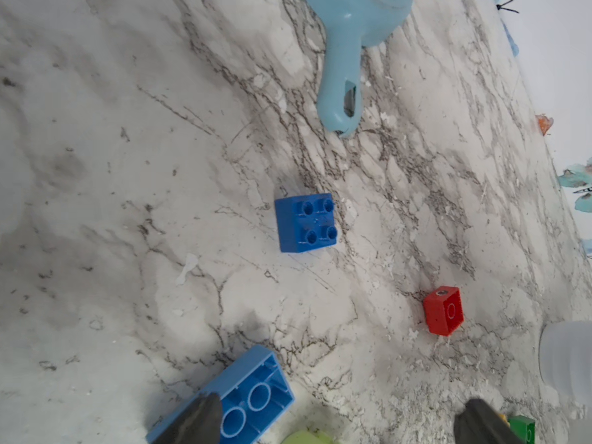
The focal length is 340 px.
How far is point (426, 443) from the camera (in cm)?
30.3
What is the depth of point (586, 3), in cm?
41.1
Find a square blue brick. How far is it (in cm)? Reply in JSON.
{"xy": [306, 222], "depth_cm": 20.2}
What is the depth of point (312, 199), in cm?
20.4
